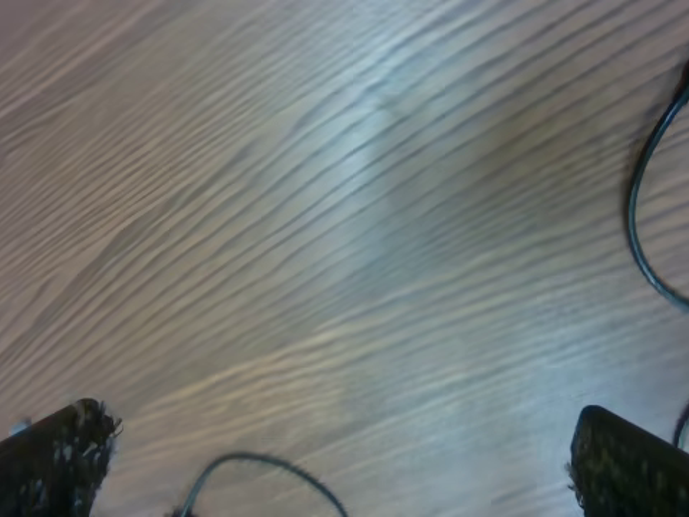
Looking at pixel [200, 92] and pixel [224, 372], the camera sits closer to pixel [200, 92].
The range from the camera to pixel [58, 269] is 336 mm.
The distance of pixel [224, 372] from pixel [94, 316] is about 107 mm.
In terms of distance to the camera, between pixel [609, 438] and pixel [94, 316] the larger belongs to pixel [94, 316].
